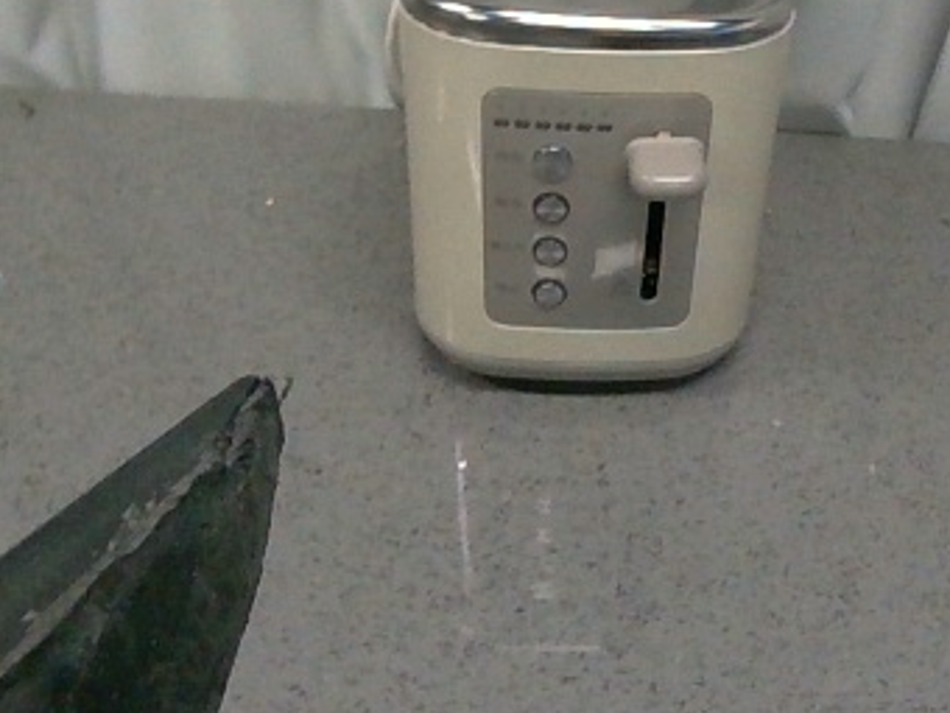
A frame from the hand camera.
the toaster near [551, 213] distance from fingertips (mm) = 329
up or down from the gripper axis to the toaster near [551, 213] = down
